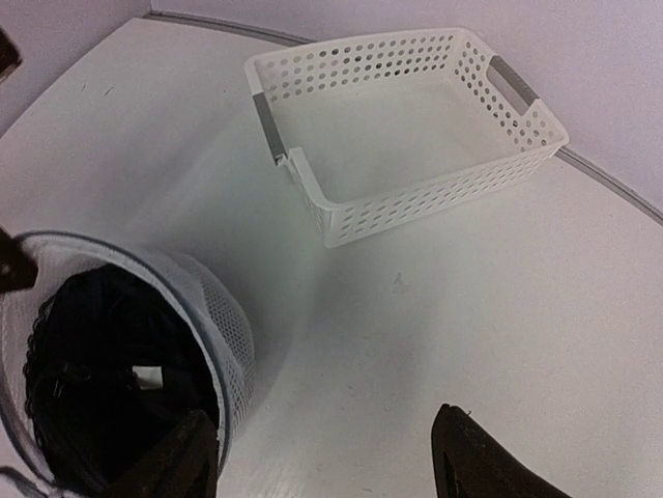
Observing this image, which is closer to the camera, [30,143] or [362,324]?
[362,324]

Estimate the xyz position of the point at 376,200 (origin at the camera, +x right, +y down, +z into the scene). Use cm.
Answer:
(3.9, -3.7, 26.7)

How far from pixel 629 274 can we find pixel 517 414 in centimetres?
24.7

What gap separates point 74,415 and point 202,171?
0.892 feet

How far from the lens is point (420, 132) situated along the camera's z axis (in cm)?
39.6

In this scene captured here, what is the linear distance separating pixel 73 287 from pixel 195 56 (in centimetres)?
41.5

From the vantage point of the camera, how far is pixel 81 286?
0.182 m

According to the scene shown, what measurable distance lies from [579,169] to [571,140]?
0.053m

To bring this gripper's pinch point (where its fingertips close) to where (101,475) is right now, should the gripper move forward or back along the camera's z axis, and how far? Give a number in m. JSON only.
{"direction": "forward", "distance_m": 0.050}

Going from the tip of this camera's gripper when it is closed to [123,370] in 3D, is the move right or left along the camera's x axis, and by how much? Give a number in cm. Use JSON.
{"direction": "left", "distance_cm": 12.0}

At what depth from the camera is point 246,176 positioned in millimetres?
358

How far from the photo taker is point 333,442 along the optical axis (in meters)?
0.255

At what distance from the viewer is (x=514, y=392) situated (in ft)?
0.900

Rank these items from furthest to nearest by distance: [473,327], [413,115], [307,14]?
[307,14], [413,115], [473,327]

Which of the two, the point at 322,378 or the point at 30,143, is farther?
the point at 30,143

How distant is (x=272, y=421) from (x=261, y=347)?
0.206 ft

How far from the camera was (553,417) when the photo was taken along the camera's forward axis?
263 millimetres

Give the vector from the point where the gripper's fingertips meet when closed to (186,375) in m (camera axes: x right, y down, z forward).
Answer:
(-0.081, 0.022, 0.095)

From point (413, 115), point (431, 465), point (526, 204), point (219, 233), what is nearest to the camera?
point (431, 465)

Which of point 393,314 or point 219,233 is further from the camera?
point 219,233

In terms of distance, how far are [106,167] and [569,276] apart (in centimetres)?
54.2

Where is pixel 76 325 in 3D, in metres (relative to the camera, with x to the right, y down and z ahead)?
(-0.151, 0.046, 0.178)

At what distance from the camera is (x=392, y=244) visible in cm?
33.2

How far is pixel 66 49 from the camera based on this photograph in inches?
17.55

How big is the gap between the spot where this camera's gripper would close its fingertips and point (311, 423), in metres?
0.189

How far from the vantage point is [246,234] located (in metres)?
0.329

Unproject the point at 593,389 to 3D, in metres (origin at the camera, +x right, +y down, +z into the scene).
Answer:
(0.274, 0.142, 0.273)
